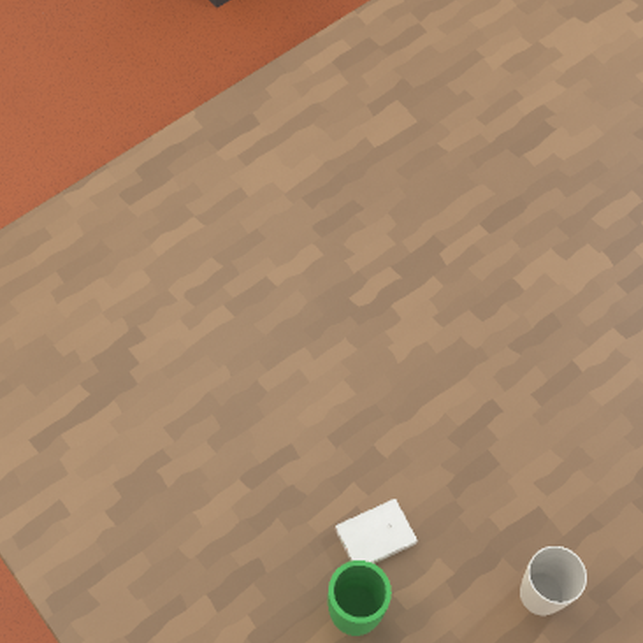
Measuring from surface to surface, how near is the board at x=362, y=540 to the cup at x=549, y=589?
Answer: 10.0 centimeters
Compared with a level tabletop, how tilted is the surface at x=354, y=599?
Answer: 0 deg
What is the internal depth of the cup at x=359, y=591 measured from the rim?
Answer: 6.6 centimeters
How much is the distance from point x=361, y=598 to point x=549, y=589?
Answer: 17.2 centimeters
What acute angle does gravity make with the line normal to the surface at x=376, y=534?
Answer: 1 deg
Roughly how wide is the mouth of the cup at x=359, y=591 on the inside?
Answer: 4.5 centimeters
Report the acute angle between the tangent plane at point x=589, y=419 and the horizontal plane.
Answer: 0 deg
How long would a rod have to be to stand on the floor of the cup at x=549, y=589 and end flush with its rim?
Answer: 6.9 centimeters
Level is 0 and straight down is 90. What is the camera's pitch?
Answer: 64 deg
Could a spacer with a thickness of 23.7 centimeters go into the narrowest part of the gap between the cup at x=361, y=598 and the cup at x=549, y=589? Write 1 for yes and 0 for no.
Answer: 0
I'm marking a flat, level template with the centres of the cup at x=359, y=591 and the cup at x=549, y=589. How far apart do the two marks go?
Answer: 17.0 centimeters
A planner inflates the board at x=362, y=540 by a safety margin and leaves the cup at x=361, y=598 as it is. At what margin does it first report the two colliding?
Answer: 1.0 centimeters
